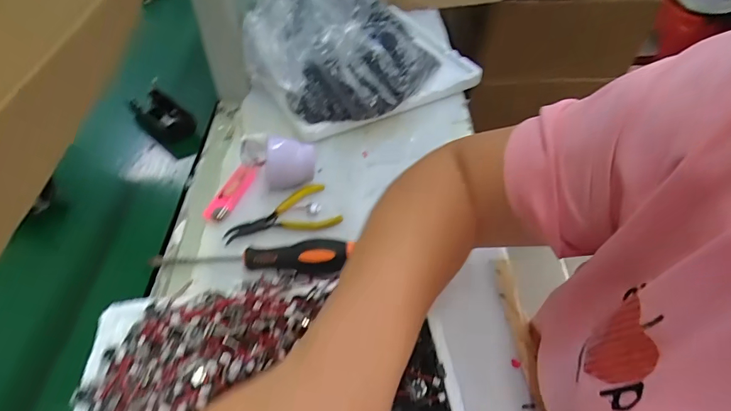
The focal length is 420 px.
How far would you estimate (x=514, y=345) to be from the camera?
0.351 metres

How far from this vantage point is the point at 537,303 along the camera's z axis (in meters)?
0.389

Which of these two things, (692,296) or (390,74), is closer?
(692,296)

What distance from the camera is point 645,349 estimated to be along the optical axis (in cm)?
20.8

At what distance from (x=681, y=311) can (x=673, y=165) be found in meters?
0.071

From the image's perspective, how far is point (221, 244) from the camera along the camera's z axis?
414mm

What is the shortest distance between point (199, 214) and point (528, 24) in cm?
91.4

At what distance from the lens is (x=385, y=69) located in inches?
20.49

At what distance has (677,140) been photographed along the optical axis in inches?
8.29

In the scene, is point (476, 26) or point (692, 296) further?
point (476, 26)

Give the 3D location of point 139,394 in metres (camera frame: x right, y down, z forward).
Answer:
(-0.146, 0.122, 0.271)

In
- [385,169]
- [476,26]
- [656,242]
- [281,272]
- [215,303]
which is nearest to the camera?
[656,242]

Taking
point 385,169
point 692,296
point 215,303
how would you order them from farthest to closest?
point 385,169 → point 215,303 → point 692,296

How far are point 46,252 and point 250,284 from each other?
0.343 metres

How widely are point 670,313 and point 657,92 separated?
118 millimetres

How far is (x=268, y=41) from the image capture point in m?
0.505

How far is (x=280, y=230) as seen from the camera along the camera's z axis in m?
0.424

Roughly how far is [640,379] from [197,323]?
26.8cm

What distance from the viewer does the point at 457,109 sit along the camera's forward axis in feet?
1.922

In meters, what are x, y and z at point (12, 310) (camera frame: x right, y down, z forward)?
(-0.419, 0.125, 0.497)

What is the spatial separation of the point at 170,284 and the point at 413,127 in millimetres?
342

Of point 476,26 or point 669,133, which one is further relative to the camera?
point 476,26

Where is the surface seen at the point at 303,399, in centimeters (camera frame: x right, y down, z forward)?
(-2.7, 8.4, 18.2)
